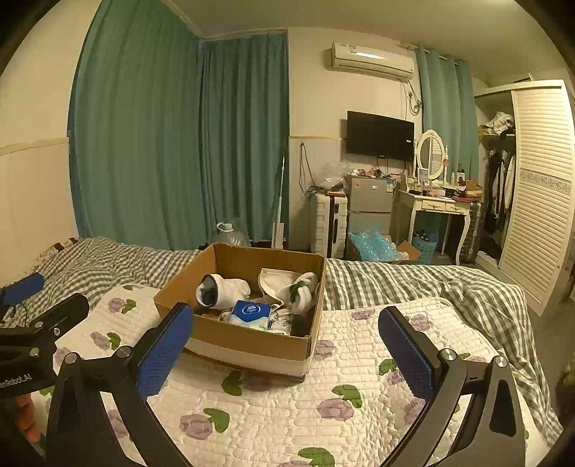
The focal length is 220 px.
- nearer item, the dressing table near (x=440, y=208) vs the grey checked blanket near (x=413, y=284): grey checked blanket
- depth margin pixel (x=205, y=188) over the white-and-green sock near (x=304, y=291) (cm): 183
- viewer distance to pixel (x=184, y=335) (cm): 9
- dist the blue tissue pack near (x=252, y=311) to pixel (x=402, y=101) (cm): 248
